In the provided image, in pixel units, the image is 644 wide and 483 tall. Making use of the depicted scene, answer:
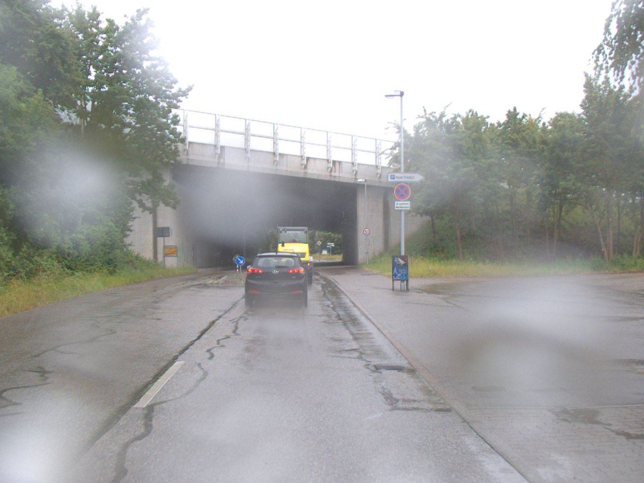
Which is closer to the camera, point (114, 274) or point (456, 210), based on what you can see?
point (114, 274)

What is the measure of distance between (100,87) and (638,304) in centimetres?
3315

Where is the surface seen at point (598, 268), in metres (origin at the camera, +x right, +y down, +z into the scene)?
(14.70, 1.38, 39.80)

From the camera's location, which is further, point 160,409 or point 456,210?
point 456,210

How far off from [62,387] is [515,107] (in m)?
47.0

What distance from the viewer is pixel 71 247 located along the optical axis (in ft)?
95.6

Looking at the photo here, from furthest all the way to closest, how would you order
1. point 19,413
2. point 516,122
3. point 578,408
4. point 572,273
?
point 516,122, point 572,273, point 578,408, point 19,413

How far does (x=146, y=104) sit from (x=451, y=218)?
2494 cm

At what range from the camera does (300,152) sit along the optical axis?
5891 centimetres

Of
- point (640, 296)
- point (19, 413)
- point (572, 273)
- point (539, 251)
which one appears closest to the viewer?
point (19, 413)

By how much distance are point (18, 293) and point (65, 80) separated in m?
19.1

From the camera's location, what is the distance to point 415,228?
218ft

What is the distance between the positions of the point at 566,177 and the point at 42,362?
35458 millimetres

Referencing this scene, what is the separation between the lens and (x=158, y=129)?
43674 millimetres

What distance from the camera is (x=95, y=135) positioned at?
40990 millimetres

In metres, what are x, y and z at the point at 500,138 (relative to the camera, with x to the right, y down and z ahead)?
(13.48, -7.42, 56.50)

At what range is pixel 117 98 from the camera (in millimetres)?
37862

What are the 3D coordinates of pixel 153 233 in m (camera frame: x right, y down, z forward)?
(-12.03, -0.51, 52.63)

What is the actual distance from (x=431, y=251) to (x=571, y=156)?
20.7 m

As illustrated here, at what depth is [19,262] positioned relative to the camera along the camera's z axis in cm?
2176

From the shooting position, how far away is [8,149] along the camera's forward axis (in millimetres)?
21443

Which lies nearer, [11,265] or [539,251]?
[11,265]

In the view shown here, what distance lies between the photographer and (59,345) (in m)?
11.6
